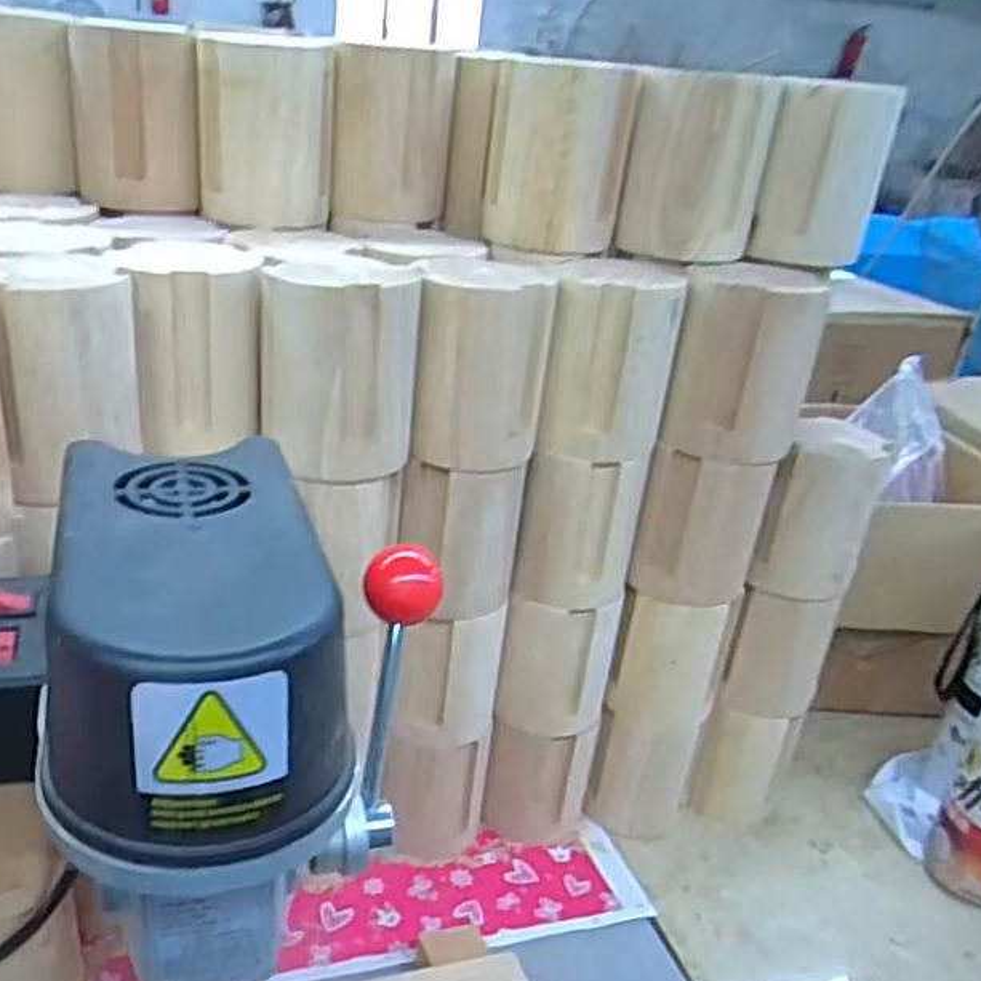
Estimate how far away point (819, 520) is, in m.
0.567
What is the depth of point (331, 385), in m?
0.453
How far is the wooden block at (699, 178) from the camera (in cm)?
54.6
